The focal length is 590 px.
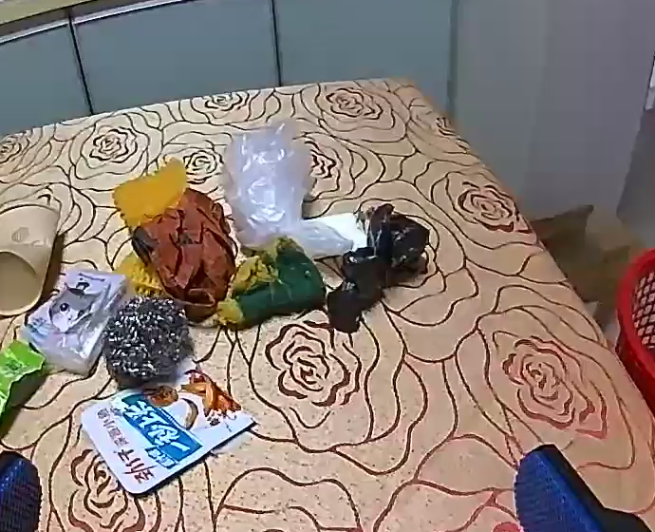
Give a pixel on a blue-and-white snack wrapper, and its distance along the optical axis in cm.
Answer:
(160, 433), 30.7 cm

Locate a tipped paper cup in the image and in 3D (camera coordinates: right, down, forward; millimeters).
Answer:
(13,257), at (-218, -8, 366)

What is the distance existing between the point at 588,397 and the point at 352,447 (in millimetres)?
147

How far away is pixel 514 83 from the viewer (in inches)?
39.87

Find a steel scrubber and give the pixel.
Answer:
[146,338]

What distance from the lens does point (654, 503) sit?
26.5 cm

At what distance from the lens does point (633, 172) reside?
1806 mm

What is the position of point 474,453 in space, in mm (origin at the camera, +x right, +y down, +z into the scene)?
(81, 100, 299)

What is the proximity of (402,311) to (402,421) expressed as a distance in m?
0.088

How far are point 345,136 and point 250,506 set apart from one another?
388 millimetres

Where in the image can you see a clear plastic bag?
(272,189)

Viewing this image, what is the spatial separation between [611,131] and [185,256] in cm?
102.2

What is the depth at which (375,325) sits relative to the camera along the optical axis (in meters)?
0.374

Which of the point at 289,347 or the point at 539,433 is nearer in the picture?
the point at 539,433

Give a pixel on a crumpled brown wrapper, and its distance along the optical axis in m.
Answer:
(196, 251), 0.357 m

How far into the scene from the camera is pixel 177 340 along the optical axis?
337 mm

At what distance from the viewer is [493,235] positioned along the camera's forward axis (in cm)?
44.2

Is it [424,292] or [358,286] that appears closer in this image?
[358,286]

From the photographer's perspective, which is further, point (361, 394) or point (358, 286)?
point (358, 286)

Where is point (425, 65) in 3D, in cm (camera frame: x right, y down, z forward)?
(20.9, -41.8, 115.9)

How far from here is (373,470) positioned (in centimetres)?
29.3

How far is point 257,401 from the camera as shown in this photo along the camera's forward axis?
0.329m

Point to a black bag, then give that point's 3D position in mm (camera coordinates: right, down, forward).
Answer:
(377, 265), at (31, 0, 366)
